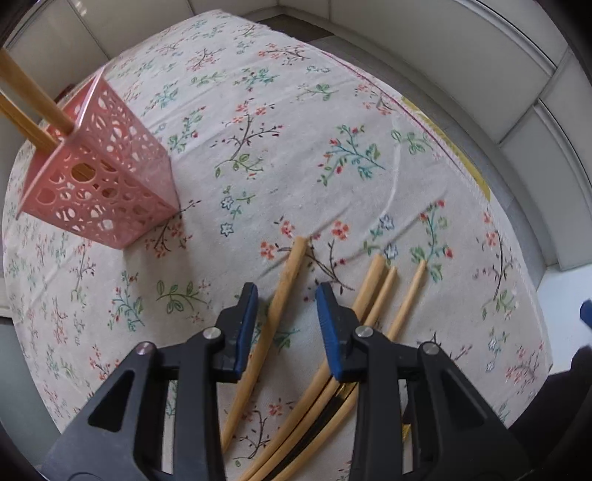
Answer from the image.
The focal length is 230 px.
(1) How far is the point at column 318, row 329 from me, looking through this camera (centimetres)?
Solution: 12.0
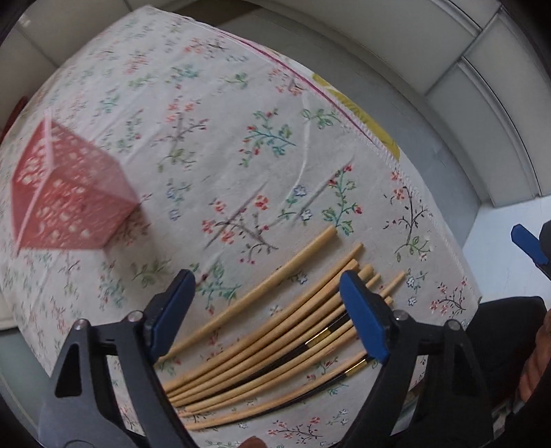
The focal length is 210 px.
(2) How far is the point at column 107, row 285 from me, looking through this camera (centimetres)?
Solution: 15.5
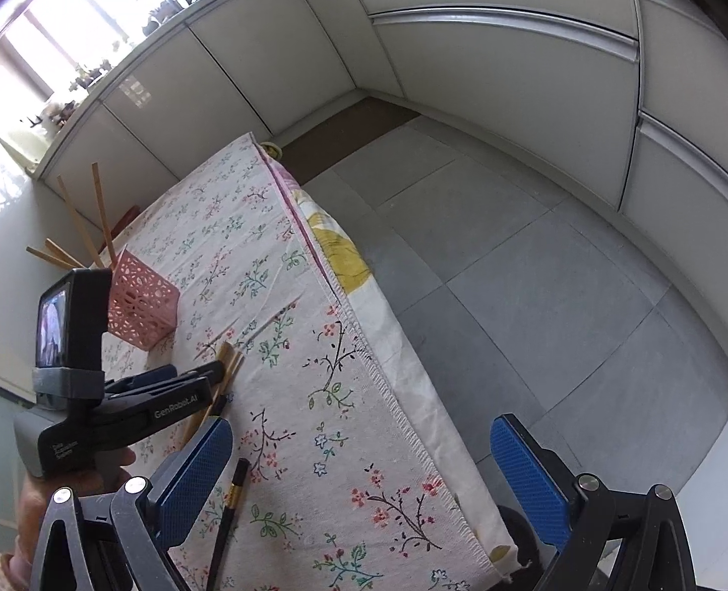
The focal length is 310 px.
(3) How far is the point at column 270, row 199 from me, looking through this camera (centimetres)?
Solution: 35.5
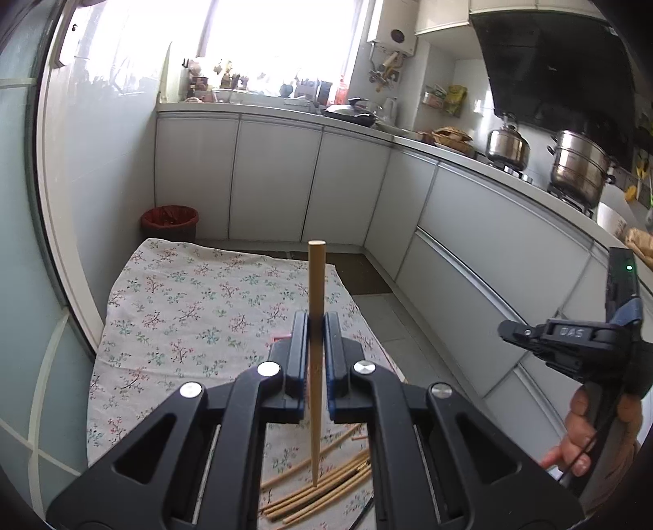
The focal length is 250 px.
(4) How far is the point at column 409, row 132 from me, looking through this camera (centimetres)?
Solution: 131.0
